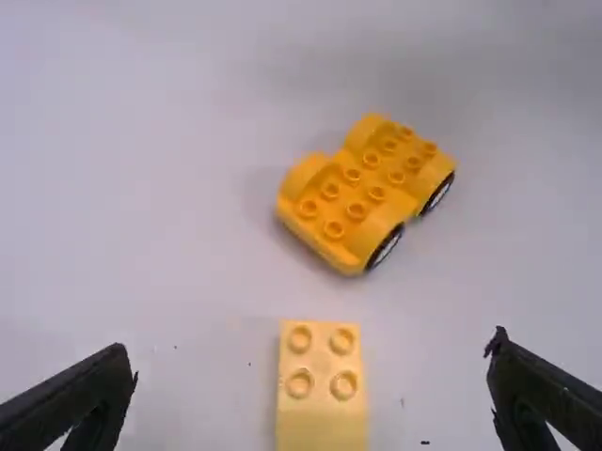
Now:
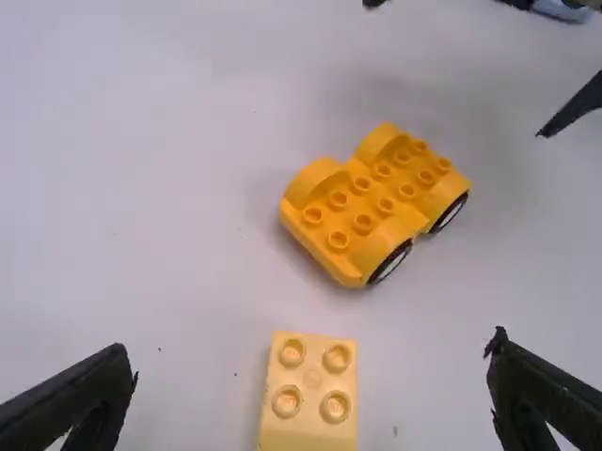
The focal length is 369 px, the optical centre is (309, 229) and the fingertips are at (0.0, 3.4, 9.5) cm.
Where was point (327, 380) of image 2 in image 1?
[334, 361]
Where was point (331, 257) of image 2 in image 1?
[329, 247]
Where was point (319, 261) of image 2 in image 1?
[317, 252]
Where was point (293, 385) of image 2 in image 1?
[304, 369]
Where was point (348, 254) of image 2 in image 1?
[345, 242]
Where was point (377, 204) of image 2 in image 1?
[368, 192]
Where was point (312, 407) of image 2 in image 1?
[323, 387]
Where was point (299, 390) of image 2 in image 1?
[310, 373]
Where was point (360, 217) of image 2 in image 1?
[353, 206]
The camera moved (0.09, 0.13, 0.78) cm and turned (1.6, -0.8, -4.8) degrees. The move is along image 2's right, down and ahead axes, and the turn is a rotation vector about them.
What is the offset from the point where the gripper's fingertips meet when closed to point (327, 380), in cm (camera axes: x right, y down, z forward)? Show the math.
In image 1: (334, 361)
Lens distortion: small
With the camera's turn undone = (334, 361) rotated by (-1.6, 0.8, 4.8) degrees = (328, 375)
Disparity in y = 375 - 380 = -5 px, too small to triangulate
Estimated depth ≈ 12.6 cm
Right of the camera = (x - centre x) · depth / focal length = (327 - 309) · 12.6 / 369 = 0.6 cm
Down from the camera = (y - centre y) · depth / focal length = (380 - 229) · 12.6 / 369 = 5.2 cm
Offset = (right, down, depth) - fingertips = (0.6, 5.2, 12.6) - (0.0, 3.4, 9.5) = (0.6, 1.8, 3.1) cm
Between the fingers? no
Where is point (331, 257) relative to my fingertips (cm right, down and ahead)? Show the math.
In image 1: (329, 247)
Lens distortion: small
With the camera's turn undone = (329, 247) rotated by (-1.6, 0.8, 4.8) degrees = (332, 259)
Disparity in y = 259 - 257 = 2 px, too small to triangulate
Estimated depth ≈ 15.7 cm
Right of the camera = (x - centre x) · depth / focal length = (331 - 309) · 15.7 / 369 = 0.9 cm
Down from the camera = (y - centre y) · depth / focal length = (257 - 229) · 15.7 / 369 = 1.2 cm
Offset = (right, down, depth) - fingertips = (0.9, 1.2, 15.7) - (0.0, 3.4, 9.5) = (0.9, -2.2, 6.2) cm
Between the fingers? no
